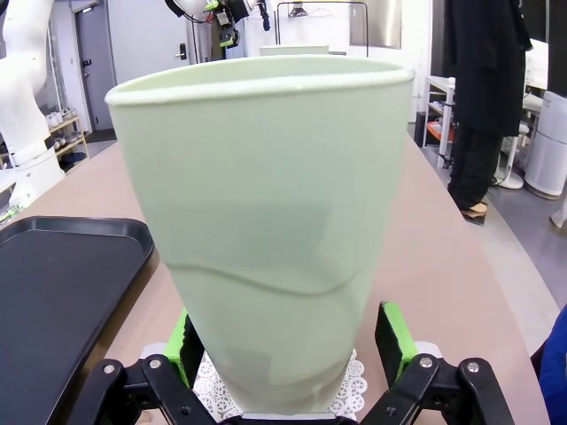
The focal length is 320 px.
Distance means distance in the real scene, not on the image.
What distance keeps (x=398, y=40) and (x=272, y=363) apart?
12.680ft

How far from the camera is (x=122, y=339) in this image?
0.189m

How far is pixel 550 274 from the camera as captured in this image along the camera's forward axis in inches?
52.79

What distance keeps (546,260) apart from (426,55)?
274.0cm

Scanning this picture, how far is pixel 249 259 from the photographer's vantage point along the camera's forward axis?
0.066 m

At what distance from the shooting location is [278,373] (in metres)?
0.092

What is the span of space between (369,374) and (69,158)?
3.584 m

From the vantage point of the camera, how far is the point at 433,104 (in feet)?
8.643

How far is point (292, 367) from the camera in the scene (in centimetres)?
9.1

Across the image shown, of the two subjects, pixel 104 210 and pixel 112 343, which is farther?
pixel 104 210

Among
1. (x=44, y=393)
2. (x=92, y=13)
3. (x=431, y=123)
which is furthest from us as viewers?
(x=92, y=13)

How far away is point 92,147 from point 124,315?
4.301 m

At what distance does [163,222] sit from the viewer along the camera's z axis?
6.6 centimetres

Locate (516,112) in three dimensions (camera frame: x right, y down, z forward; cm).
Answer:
(127.4, -61.4, 138.2)

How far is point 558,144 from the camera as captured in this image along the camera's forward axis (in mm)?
1797

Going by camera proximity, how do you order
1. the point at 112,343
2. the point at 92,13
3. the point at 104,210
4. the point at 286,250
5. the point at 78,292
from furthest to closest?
the point at 92,13 → the point at 104,210 → the point at 78,292 → the point at 112,343 → the point at 286,250

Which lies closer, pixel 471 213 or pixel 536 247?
pixel 536 247

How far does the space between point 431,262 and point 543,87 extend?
2.836 metres

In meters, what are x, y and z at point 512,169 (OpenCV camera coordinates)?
(2.077, -0.490, 2.423)

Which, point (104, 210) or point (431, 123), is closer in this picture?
point (104, 210)

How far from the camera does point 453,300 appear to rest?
0.676 ft

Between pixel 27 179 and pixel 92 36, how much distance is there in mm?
4454

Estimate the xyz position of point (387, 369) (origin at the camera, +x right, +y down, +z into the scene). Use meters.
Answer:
(0.039, 0.056, 0.111)
